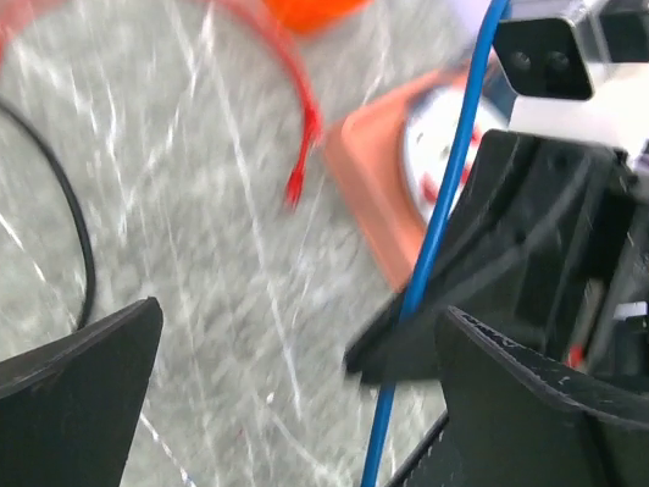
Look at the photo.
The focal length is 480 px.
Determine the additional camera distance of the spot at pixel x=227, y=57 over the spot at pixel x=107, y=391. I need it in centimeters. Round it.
33 cm

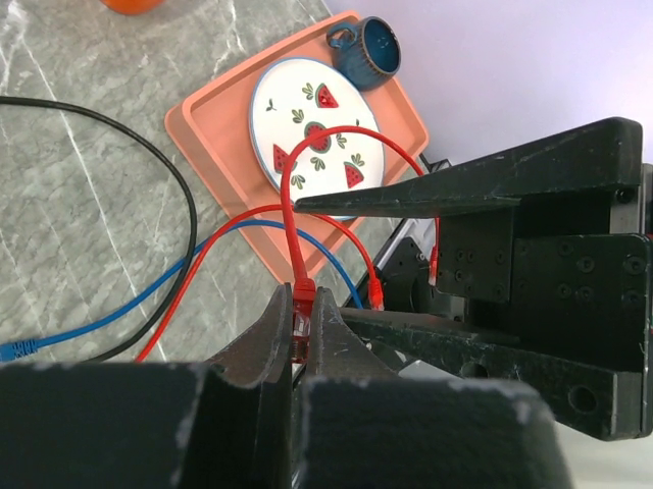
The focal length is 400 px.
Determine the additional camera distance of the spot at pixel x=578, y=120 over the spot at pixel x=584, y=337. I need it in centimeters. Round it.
41 cm

